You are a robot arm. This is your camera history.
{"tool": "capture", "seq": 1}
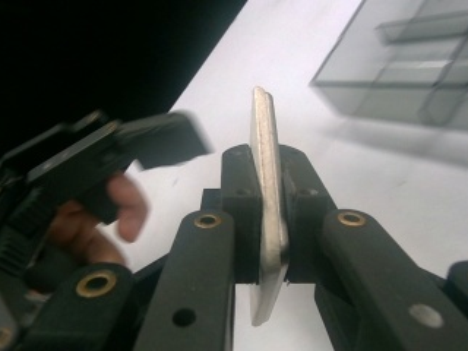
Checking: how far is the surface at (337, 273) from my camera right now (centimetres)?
7.2 cm
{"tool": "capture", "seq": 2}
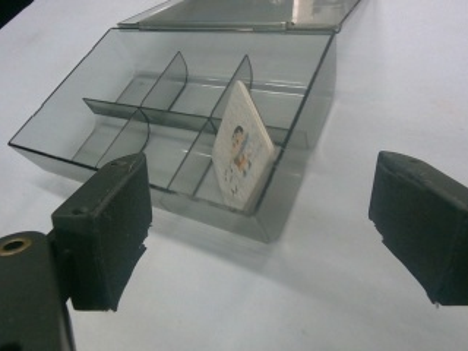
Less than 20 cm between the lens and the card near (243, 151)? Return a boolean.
True
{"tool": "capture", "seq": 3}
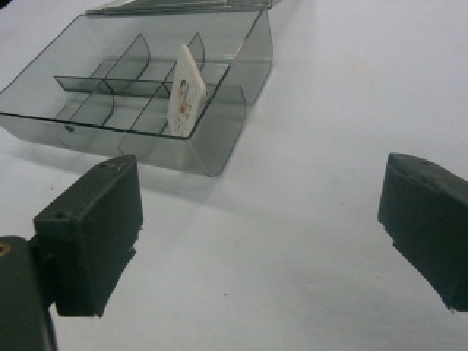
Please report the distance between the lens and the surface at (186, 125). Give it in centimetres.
18.7 cm
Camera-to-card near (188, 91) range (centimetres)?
18.3 cm
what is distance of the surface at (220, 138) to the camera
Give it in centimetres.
18.8 cm
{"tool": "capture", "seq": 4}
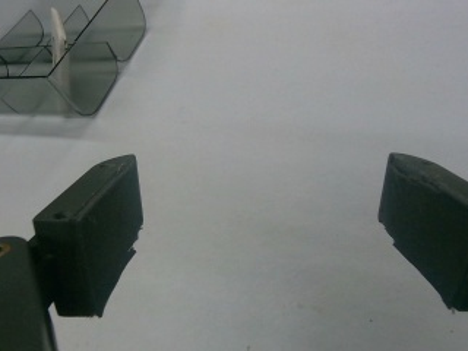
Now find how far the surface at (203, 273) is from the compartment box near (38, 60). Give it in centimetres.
24.2 cm
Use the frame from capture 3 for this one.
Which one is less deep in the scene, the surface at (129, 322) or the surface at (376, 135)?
The surface at (129, 322)
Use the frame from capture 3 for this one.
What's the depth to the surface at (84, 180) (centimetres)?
8.3 cm
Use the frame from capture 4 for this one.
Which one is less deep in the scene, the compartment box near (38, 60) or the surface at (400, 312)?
The surface at (400, 312)
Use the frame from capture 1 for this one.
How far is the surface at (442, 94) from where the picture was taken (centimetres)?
12.7 cm
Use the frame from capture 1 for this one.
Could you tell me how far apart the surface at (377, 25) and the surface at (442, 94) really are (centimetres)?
9.7 cm
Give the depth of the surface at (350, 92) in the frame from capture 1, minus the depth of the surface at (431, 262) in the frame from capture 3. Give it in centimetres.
8.9 cm
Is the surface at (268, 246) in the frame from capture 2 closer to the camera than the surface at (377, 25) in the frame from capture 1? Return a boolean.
True
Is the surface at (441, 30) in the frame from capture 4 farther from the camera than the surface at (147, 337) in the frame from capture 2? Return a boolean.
True
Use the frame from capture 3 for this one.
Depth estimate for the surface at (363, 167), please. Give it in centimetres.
17.6 cm
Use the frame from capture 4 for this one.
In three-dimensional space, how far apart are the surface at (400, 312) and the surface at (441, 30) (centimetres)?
18.8 cm
